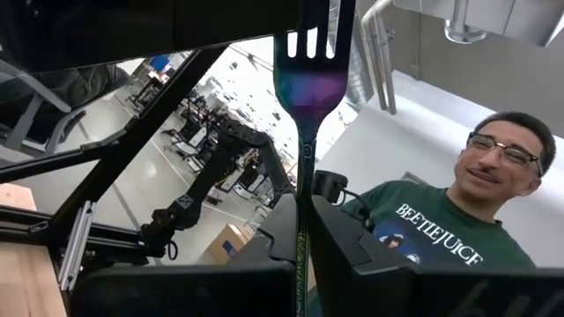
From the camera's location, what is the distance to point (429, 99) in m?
3.192

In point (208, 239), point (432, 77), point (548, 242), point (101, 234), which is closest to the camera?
point (101, 234)

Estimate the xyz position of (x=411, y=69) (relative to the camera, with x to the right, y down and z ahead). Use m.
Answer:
(1.401, -1.008, 3.122)

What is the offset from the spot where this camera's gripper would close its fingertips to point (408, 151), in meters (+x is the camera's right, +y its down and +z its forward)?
(1.376, -0.127, 3.053)

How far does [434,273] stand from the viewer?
0.035 m

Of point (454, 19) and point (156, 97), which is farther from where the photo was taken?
point (454, 19)

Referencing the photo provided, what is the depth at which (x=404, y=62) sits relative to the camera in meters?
3.090

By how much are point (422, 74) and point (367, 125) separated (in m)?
0.797

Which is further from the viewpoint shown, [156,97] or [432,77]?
[432,77]

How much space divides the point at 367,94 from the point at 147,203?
2886 mm

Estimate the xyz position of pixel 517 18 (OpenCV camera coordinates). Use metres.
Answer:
(1.200, -0.732, 1.448)

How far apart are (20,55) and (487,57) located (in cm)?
300.5

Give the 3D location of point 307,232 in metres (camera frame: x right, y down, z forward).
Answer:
(0.008, 0.024, 0.094)

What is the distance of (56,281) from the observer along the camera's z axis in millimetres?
482

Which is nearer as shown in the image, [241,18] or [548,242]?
[241,18]

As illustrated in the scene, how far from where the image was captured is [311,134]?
4.08 inches

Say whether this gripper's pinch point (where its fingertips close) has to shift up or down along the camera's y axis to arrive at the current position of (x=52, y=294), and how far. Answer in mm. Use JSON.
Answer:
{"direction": "down", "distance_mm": 196}

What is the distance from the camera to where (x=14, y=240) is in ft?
1.600

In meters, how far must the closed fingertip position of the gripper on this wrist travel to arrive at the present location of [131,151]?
0.518

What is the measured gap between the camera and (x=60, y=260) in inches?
20.41

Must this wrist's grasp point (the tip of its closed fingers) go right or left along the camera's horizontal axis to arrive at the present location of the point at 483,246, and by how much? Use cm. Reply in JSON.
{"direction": "right", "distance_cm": 37.6}

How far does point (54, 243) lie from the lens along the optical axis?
532 millimetres

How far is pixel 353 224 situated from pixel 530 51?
110.38 inches

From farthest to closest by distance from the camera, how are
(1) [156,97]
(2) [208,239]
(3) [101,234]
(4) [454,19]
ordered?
(2) [208,239], (4) [454,19], (3) [101,234], (1) [156,97]

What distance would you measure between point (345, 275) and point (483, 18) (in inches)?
80.05

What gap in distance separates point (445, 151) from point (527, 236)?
1.026 m

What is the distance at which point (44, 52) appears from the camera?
77 mm
